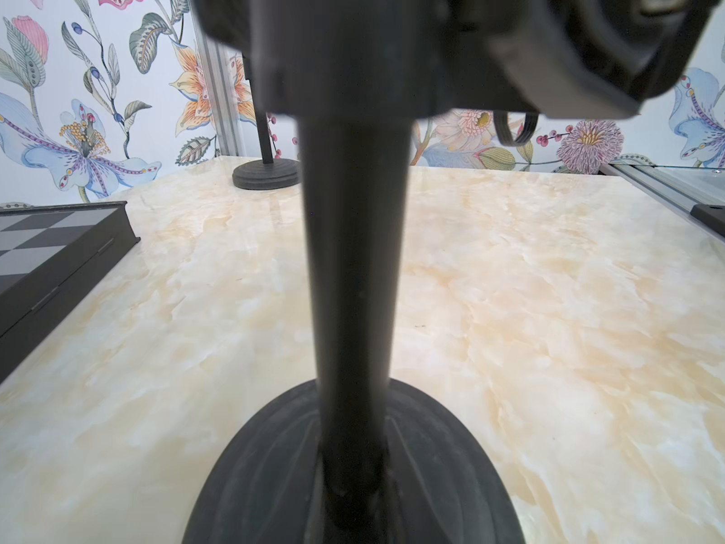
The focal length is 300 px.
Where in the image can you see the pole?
(352,282)

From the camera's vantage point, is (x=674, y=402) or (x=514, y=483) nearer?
(x=514, y=483)

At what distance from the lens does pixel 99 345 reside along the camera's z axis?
0.618ft

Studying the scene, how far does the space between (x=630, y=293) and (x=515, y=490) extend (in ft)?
0.608

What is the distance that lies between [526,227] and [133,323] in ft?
1.179

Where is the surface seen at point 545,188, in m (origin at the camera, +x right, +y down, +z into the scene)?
(0.252, -0.109, 0.427)

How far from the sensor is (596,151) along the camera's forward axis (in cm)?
51.8

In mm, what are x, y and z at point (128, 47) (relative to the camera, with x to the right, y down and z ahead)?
(-365, -327, 455)

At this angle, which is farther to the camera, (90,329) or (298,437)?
(90,329)

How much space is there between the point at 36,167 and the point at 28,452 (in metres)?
0.400

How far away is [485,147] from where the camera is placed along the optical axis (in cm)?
56.0

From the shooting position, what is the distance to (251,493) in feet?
0.310

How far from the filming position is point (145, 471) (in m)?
0.129

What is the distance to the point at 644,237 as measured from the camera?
304mm

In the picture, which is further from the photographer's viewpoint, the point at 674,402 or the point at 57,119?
the point at 57,119

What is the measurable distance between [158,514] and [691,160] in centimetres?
75.7

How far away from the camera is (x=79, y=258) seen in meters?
0.224

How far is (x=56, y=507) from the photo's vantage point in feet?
0.387
